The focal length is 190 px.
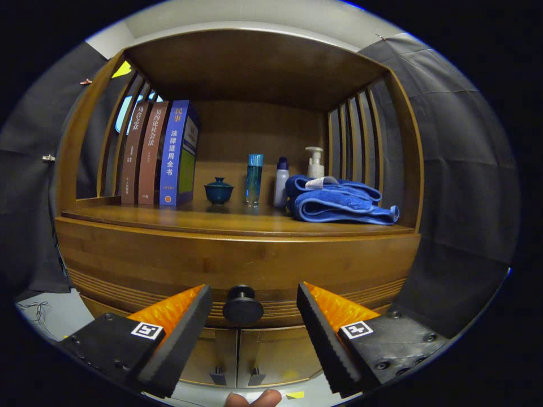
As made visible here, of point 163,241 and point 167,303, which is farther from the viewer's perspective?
point 163,241

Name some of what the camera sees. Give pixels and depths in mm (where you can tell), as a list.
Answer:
- tall bottle (254, 179): 430 mm
- pump bottle (315, 162): 466 mm
- drawer (240, 265): 166 mm
- smaller bottle (281, 182)
- folded towel (339, 201): 258 mm
- lidded cup (218, 190): 401 mm

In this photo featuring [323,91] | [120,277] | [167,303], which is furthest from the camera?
[323,91]

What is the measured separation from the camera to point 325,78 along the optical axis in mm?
331

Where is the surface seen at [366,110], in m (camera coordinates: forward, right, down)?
(0.362, 0.243, -0.267)

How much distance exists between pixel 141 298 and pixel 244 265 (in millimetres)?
136

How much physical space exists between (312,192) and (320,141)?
1.215ft

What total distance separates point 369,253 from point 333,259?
0.169 ft

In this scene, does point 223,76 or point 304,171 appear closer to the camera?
point 223,76

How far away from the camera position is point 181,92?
0.396 meters

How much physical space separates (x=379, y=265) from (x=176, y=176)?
39.1 cm

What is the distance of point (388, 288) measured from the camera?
0.679 ft

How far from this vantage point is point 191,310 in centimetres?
9.0

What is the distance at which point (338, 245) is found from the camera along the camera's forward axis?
7.25 inches

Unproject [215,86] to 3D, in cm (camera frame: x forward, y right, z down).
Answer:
(38.7, -14.0, -36.7)

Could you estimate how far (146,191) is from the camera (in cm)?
31.8

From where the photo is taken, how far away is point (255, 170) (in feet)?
1.389

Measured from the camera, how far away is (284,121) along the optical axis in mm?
524
